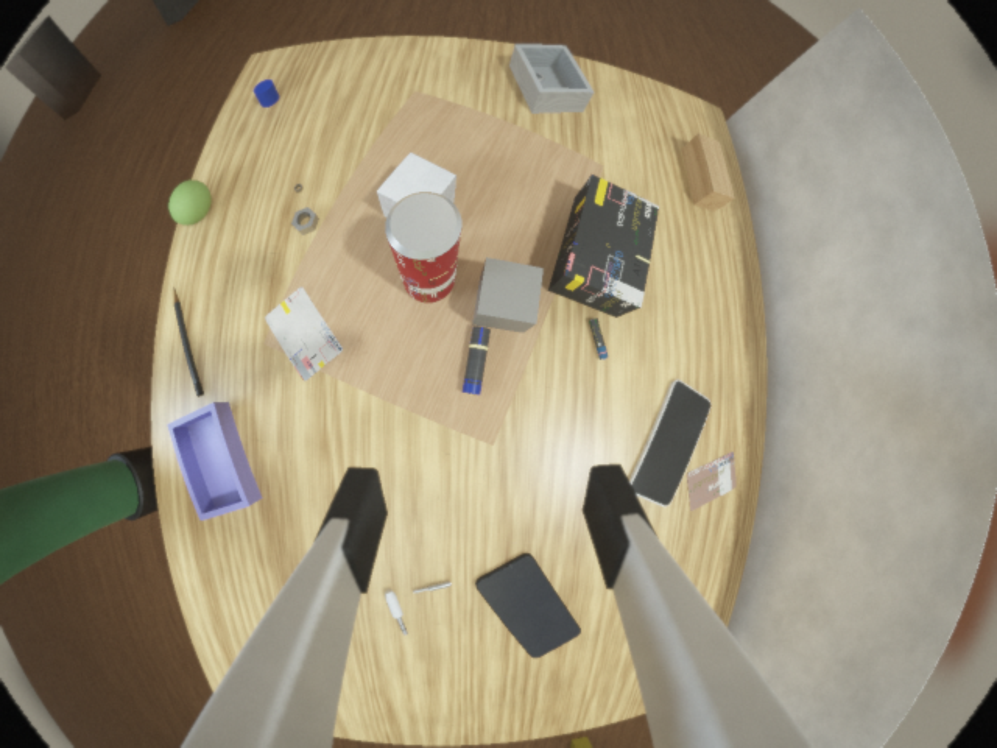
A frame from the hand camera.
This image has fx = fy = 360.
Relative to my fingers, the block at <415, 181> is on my left.
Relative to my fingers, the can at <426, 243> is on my left.
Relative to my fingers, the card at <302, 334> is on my left.
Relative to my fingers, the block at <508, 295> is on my right.
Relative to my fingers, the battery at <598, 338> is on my right.
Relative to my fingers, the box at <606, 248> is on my right.
